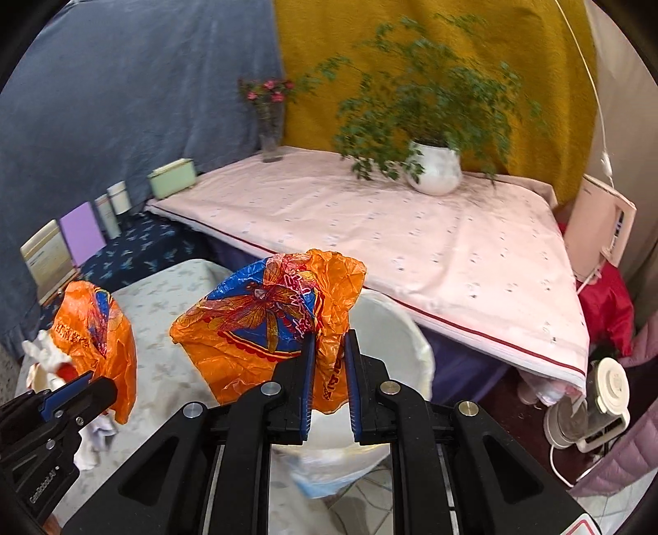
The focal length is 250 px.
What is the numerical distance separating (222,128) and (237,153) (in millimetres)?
169

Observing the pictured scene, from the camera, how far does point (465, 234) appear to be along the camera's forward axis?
0.456m

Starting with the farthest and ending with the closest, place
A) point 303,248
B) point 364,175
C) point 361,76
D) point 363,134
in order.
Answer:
point 361,76
point 364,175
point 363,134
point 303,248

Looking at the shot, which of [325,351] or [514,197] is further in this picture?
[514,197]

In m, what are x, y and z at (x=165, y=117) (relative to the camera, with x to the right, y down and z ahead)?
(-0.692, -0.669, 0.743)

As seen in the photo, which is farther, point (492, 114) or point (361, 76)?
point (361, 76)

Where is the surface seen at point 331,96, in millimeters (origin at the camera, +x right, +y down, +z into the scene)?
(3, -729, 843)

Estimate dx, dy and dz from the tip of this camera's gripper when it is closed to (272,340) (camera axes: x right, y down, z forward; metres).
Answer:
(-0.033, -0.002, 0.003)

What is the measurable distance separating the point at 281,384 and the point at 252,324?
57mm

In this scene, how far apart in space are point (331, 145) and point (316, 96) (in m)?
0.242

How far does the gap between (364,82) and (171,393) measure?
0.830m

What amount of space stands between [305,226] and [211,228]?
9.62 inches

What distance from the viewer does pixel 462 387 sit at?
572mm

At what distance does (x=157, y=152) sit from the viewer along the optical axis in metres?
0.800

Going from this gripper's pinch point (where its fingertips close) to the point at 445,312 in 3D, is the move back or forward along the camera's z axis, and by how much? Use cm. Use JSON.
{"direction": "forward", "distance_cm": 18.0}

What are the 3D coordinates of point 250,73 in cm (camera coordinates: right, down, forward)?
(-37.0, -93.5, 85.5)

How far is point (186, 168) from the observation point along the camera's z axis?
80.8cm

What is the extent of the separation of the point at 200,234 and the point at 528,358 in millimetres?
960

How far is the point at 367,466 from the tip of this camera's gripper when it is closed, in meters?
0.223

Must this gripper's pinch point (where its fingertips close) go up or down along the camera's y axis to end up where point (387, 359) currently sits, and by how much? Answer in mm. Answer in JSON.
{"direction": "down", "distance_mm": 98}

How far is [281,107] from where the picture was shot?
95.6 cm

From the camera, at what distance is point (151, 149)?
772mm

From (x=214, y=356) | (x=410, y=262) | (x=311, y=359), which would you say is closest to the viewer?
(x=311, y=359)

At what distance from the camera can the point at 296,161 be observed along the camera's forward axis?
39.25 inches

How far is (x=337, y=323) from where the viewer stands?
0.372 ft

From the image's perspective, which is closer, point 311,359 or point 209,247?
point 311,359

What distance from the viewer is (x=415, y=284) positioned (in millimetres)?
349
